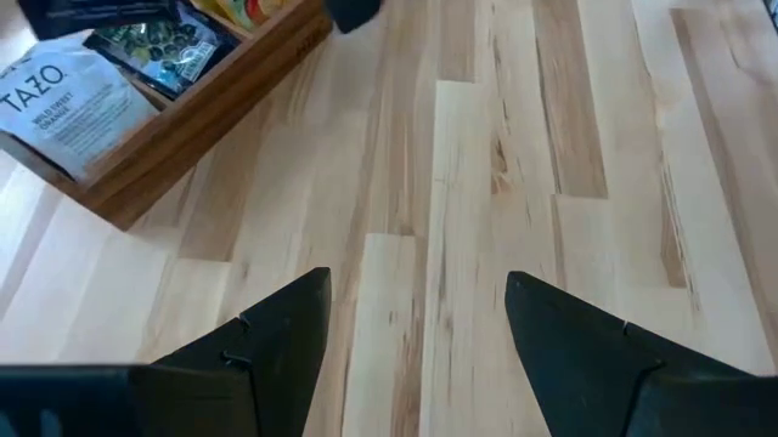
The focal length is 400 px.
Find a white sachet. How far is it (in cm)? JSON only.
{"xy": [67, 103], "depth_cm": 23.0}
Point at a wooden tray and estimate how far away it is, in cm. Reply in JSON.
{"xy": [195, 115], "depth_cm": 27.4}
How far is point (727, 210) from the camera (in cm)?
28.8
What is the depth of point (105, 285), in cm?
25.8
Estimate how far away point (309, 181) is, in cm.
29.3
